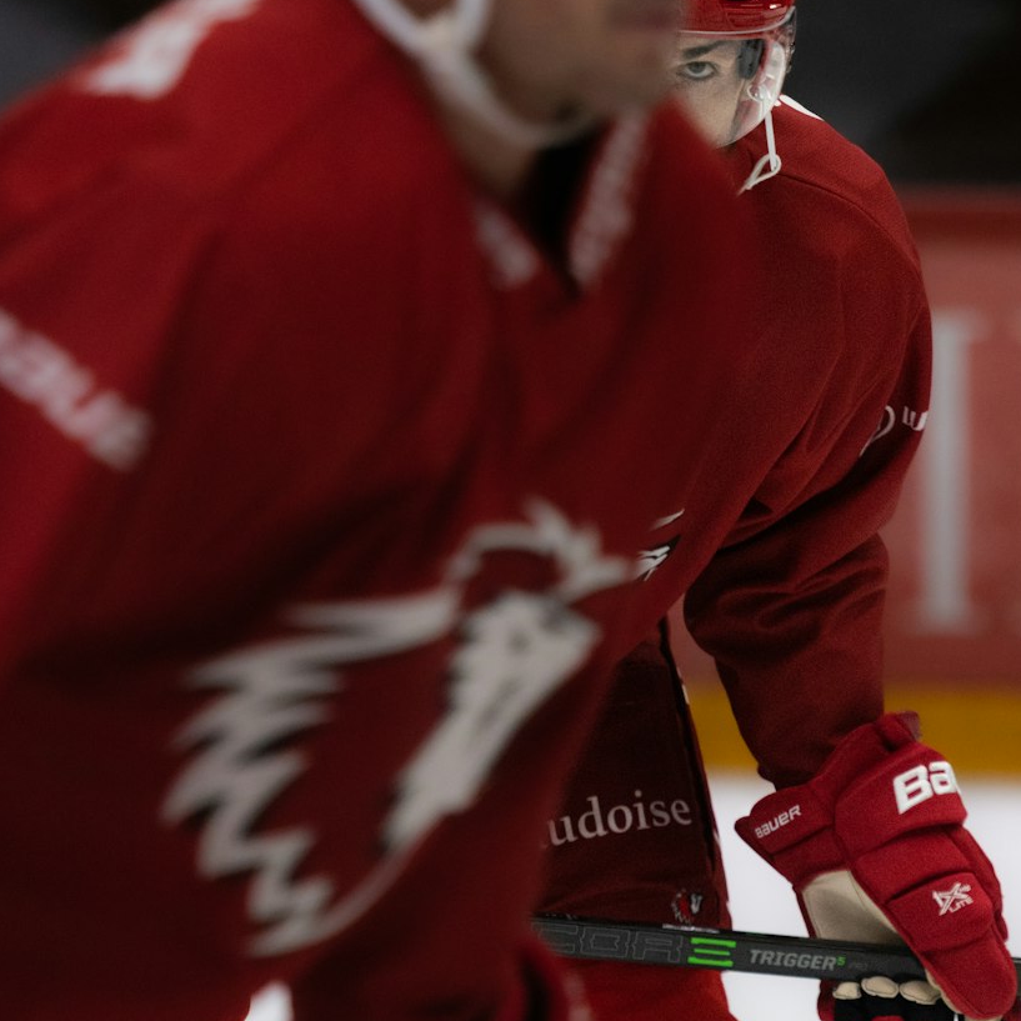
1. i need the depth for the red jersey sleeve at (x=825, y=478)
3.26 m
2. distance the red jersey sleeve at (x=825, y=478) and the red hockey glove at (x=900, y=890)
0.34 m
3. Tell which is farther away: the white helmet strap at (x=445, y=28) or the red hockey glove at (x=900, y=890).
the red hockey glove
